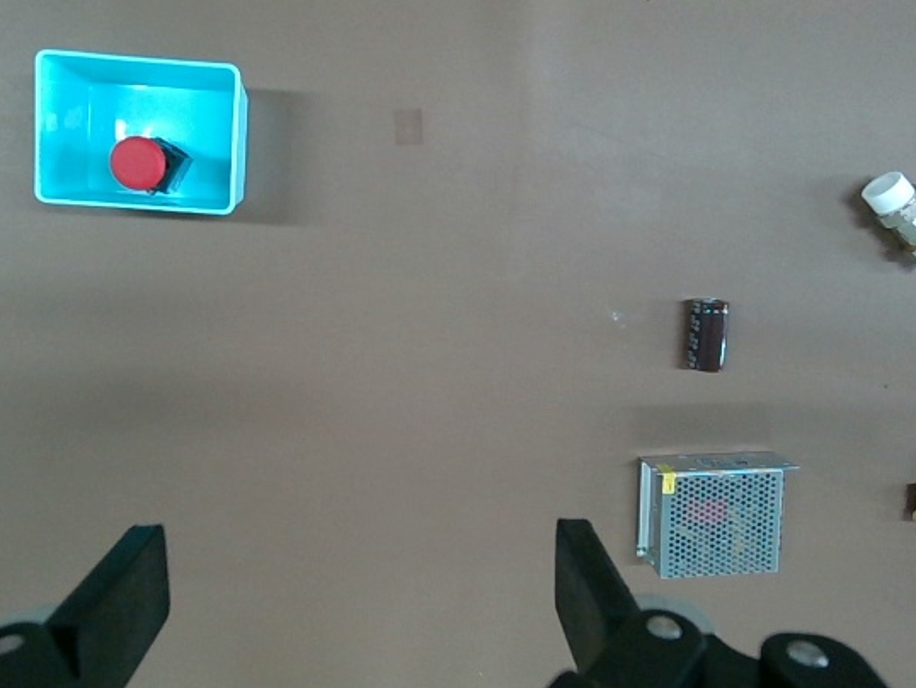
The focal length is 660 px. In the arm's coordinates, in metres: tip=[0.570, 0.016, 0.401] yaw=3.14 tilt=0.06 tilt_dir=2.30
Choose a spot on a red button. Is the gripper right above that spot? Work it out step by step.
Red button: pixel (138, 160)
Spot straight below the gripper: (375, 296)
Gap right in the image ≈ -0.166 m
Gap up in the image ≈ 0.116 m
Image right, in the arm's axes = (cos(yaw), sin(yaw)) = (cos(3.14), sin(3.14)) = (-1.000, 0.002)
Image up, in the arm's axes = (-sin(yaw), cos(yaw)) = (-0.002, -1.000)
Move = gap right * image right + gap up * image up = -0.166 * (-1.000, 0.002) + 0.116 * (-0.002, -1.000) = (0.166, -0.116) m
Target = tip + move = (0.570, 0.016) + (0.166, -0.116) = (0.736, -0.100) m
Distance to move = sqrt(0.166^2 + (-0.116)^2) = 0.203 m
Lined up (within 0.02 m)? 0.203 >= 0.02, so no
